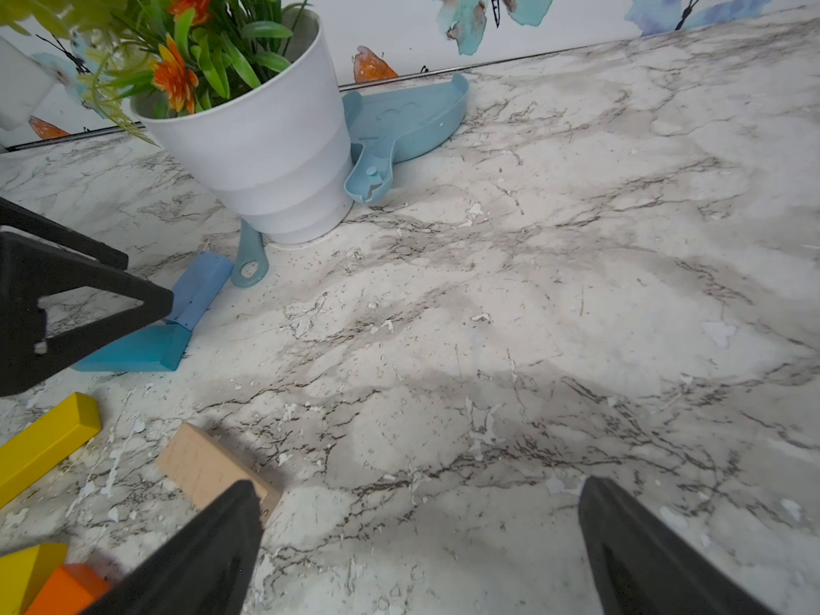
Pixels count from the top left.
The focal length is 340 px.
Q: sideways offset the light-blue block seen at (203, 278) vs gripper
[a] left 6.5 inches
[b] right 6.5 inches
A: a
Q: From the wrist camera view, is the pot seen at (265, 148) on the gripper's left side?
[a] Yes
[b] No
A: a
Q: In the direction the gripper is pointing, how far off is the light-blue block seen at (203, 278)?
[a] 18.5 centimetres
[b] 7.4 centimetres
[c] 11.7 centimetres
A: a
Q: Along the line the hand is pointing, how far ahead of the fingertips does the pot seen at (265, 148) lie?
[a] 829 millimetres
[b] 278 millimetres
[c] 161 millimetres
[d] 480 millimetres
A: c
